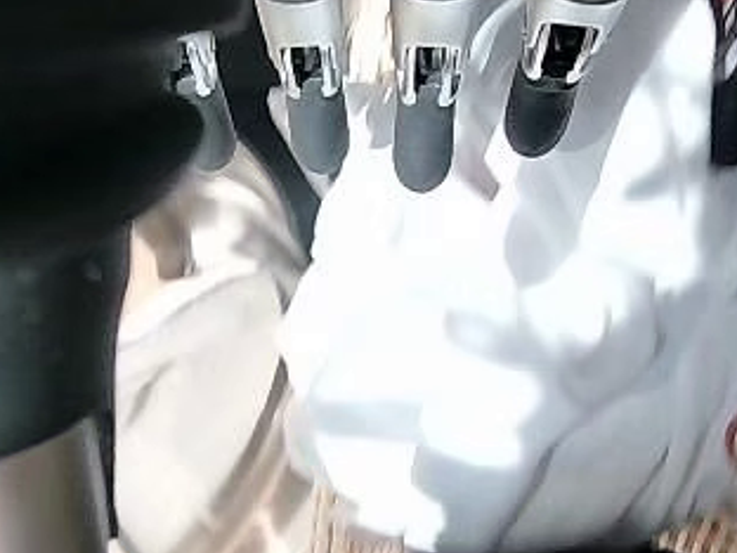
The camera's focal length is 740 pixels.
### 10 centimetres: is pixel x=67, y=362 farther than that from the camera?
no

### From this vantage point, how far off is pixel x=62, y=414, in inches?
Maybe 2.4 inches.

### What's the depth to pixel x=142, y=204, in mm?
Roughly 59 millimetres from the viewpoint.

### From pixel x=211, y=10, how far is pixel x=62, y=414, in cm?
About 3.5 centimetres.

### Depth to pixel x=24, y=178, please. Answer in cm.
The camera is 4.9 centimetres from pixel x=24, y=178.

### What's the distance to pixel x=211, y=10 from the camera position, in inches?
Roughly 2.3 inches from the viewpoint.

